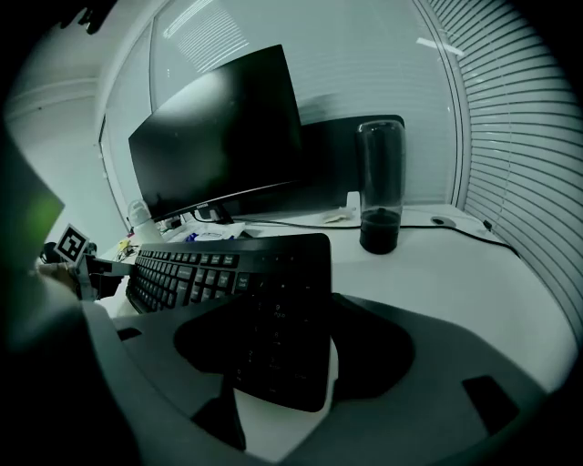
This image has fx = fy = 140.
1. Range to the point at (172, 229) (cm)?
It's 52.5 cm away.
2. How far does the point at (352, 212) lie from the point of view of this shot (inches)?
About 14.1 in from the camera.
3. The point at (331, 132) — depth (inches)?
Around 11.9 in.
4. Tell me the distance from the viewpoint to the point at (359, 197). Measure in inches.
14.3 in, roughly.
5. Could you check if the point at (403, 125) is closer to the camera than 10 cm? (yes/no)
No
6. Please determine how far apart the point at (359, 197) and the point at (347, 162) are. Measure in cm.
It comes to 10.4 cm.
